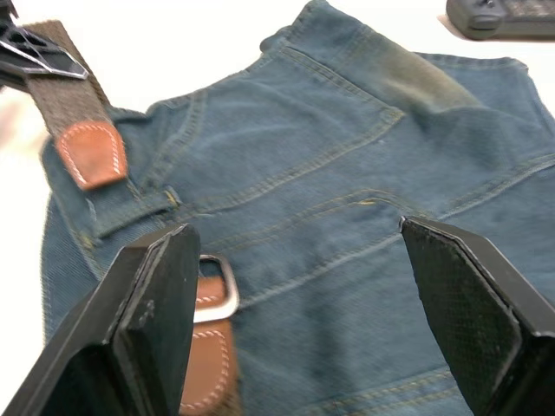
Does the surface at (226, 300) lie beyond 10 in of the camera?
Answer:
no
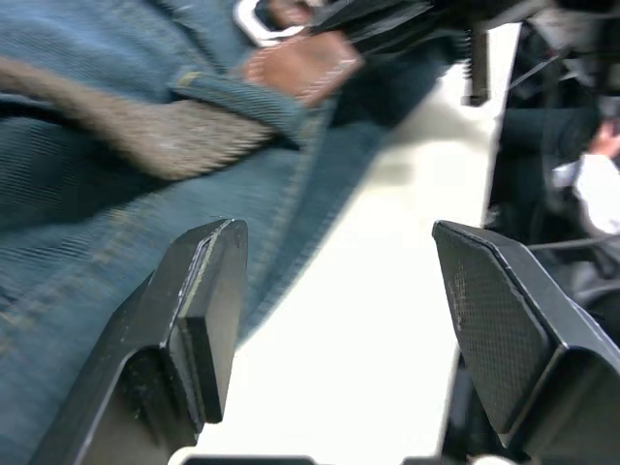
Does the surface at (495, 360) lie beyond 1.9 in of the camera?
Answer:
yes
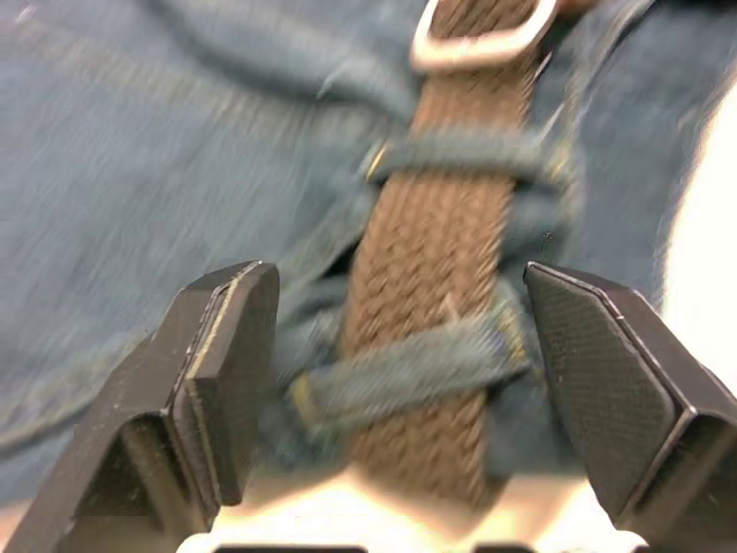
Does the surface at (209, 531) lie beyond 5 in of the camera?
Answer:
no
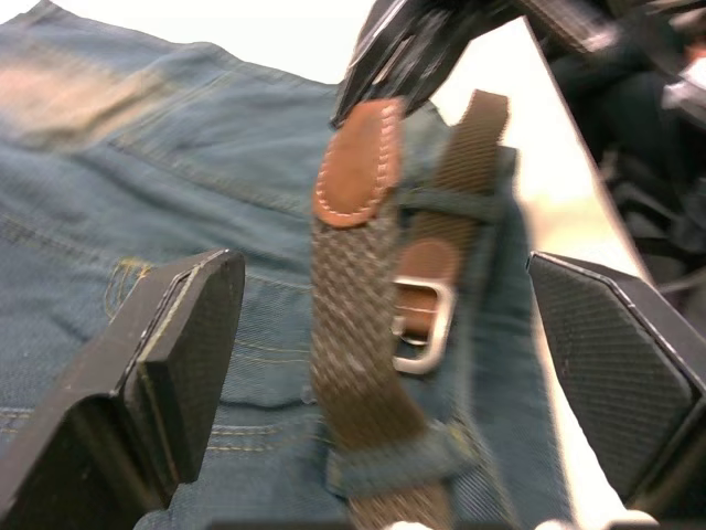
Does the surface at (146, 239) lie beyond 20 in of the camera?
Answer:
no
